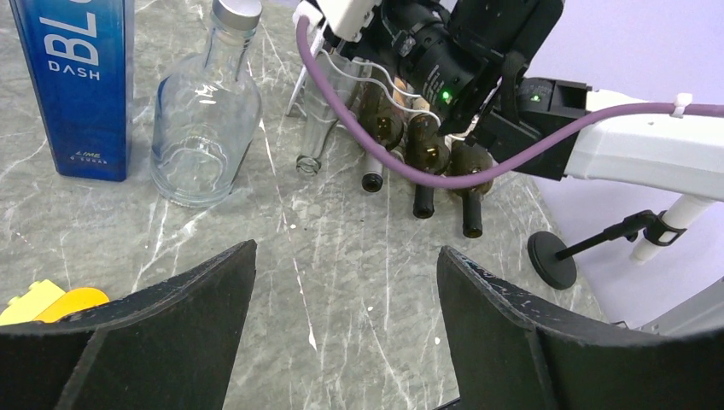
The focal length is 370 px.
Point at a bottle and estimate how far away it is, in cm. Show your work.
Pixel: (207, 97)
Edge pixels: (156, 97), (261, 106)
Size in pixels = √((261 − 156)² + (106 − 97)²) = 105 px
Physical size ≈ 9.0 cm
Distance from the camera = focal length × physical size / size in pixels = 370 × 9.0 / 105 = 31.7 cm
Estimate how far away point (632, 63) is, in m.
0.69
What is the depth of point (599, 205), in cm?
74.2
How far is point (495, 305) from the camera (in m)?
0.09
